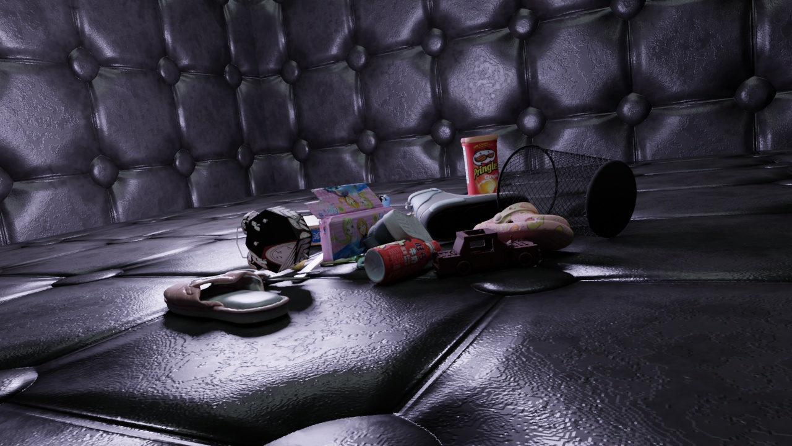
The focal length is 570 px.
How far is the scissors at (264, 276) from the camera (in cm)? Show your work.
Edges: (220, 274), (318, 274)
Physical span across the view ≈ 17.7 cm
Apparent span = 318 - 220 = 98 px
Depth = focal length × physical span / apparent span = 570 × 17.7 / 98 = 102.9 cm
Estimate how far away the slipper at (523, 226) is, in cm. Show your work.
Edges: (478, 223), (569, 245)
Physical span across the view ≈ 16.8 cm
Apparent span = √((569 - 478)² + (245 - 223)²) = 94 px
Depth = focal length × physical span / apparent span = 570 × 16.8 / 94 = 101.9 cm
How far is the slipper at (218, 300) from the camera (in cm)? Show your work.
Edges: (166, 305), (287, 296)
Physical span across the view ≈ 18.2 cm
Apparent span = √((287 - 166)² + (305 - 296)²) = 121 px
Depth = focal length × physical span / apparent span = 570 × 18.2 / 121 = 85.7 cm
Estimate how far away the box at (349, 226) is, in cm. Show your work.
Edges: (319, 229), (392, 208)
Physical span across the view ≈ 15.1 cm
Apparent span = √((392 - 319)² + (229 - 208)²) = 76 px
Depth = focal length × physical span / apparent span = 570 × 15.1 / 76 = 113.2 cm
